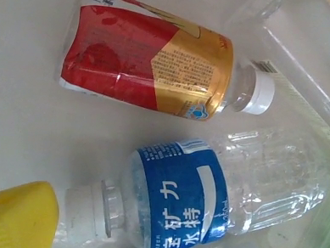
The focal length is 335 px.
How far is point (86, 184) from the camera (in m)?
0.223
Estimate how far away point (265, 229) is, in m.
0.263
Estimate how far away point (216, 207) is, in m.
0.187
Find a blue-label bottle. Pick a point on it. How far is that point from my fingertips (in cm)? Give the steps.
Where the fingertips would meet: pixel (203, 198), depth ~ 9.4 cm
Blue-label bottle: pixel (181, 197), depth ~ 18.1 cm
Ahead = object depth - fingertip depth = 18.1 - 9.4 = 8.7 cm
Right of the fingertips ~ -1.0 cm
Down from the fingertips ~ 3.2 cm
Distance = sqrt(ahead**2 + right**2 + down**2) = sqrt(8.7**2 + (-1.0)**2 + 3.2**2) = 9.3 cm
